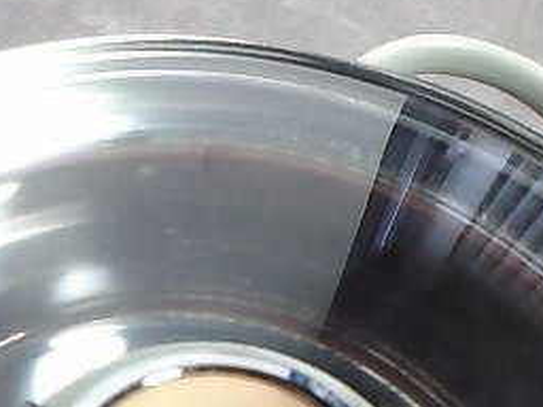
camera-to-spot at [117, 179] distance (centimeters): 19.0
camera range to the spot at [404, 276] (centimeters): 18.8
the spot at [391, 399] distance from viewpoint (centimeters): 18.7
